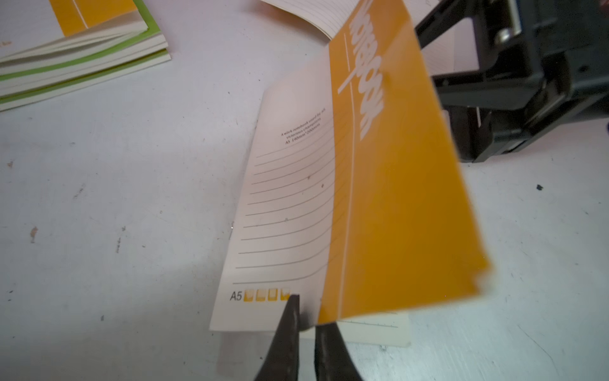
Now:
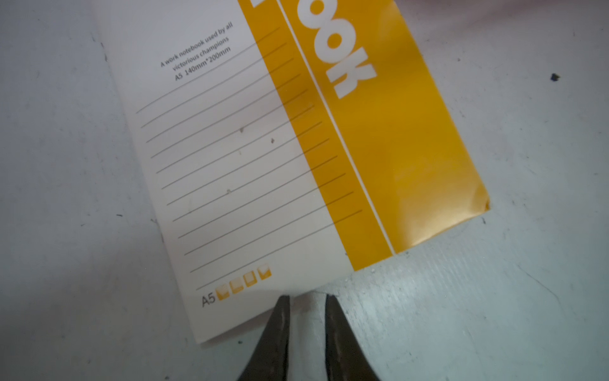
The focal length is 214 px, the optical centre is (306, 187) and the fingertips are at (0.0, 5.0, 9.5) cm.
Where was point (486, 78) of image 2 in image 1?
[488, 181]
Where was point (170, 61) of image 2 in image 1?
[286, 133]
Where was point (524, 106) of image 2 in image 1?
[517, 204]
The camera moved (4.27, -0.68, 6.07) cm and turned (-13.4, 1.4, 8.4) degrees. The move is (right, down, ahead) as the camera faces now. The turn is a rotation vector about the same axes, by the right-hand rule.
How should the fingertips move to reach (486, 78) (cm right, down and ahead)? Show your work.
Match in image 1: (488, 181)
Lens distortion: small, but non-square pixels can throw off triangulation
Depth ≈ 15.0 cm
Right of the camera ≈ 12.7 cm
Down from the camera ≈ -7.2 cm
Offset = (right, down, depth) - fingertips = (12.7, -7.2, 15.0) - (0.0, 5.0, 9.5) = (12.7, -12.2, 5.5) cm
Between the fingers? no
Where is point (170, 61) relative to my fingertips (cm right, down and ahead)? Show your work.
Match in image 1: (286, 133)
Lens distortion: small
With the camera's turn undone = (286, 133) rotated by (13.4, -1.4, -8.4) degrees = (266, 80)
Parallax in x = 266 - 170 = 96 px
Pixels from centre = 266 - 306 = -40 px
Depth = (focal length * move right - pixels from centre * move ahead) / parallax = (214 * 4.27 - (-40) * 6.07) / 96 = (913.78 - (-242.8)) / 96 = 1156.58 / 96 = 12.0 cm
Right of the camera ≈ -7.6 cm
Down from the camera ≈ -6.6 cm
Offset = (right, down, depth) - fingertips = (-7.6, -6.6, 12.0) - (0.0, 5.0, 9.5) = (-7.6, -11.6, 2.5) cm
Between the fingers? no
